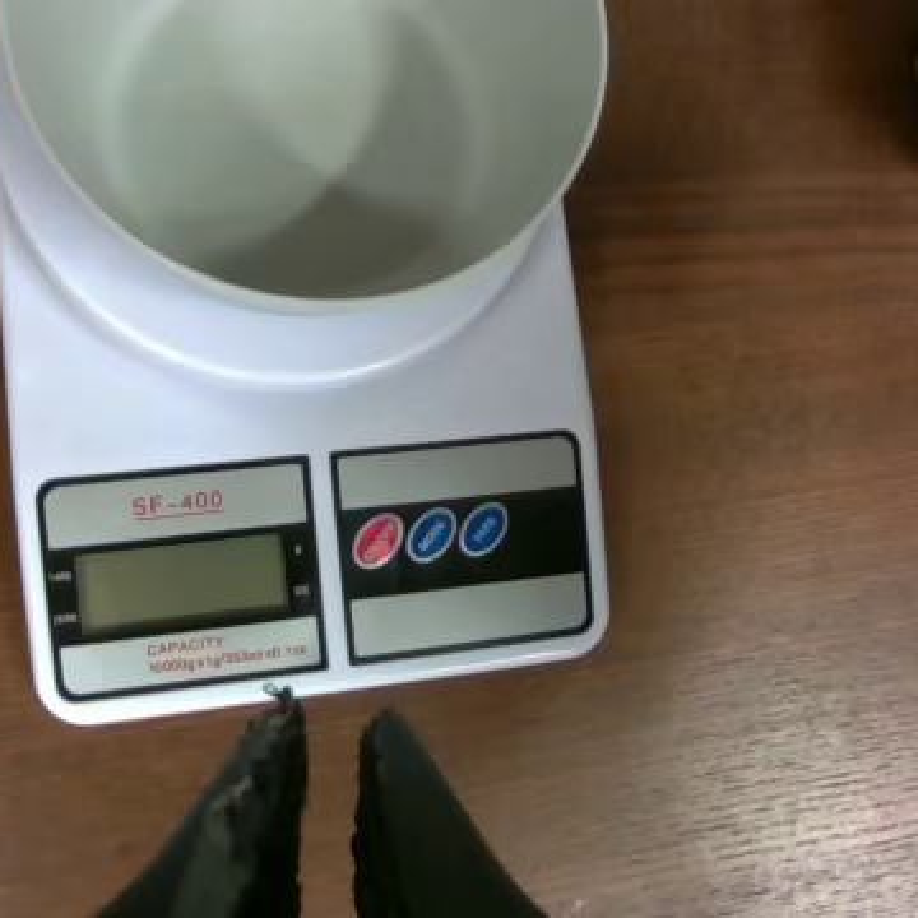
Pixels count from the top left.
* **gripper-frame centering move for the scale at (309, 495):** 0.9 centimetres left; 3.1 centimetres down.
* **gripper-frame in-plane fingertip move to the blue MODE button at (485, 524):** 3.7 centimetres right; 4.1 centimetres down.
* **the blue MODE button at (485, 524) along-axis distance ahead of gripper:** 12.1 centimetres.
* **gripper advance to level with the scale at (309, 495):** 11.9 centimetres.
